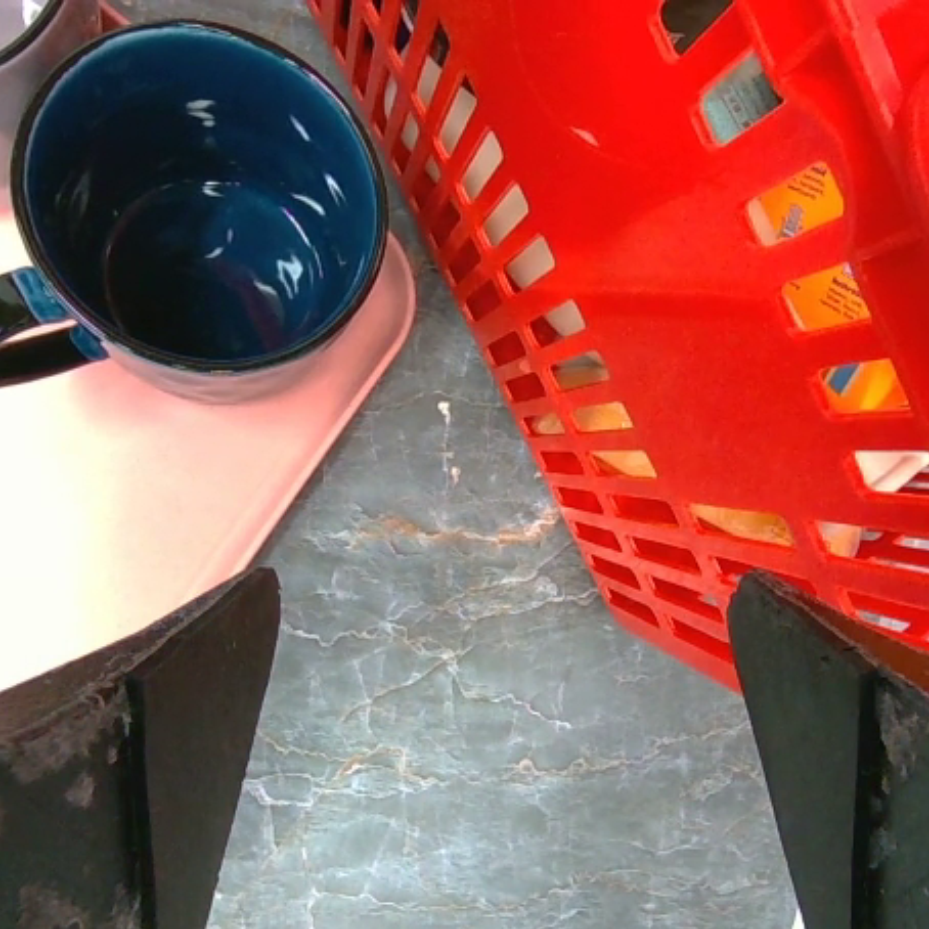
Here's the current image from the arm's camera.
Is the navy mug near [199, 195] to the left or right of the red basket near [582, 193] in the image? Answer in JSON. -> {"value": "left"}
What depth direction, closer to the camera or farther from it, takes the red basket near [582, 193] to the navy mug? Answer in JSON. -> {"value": "farther"}
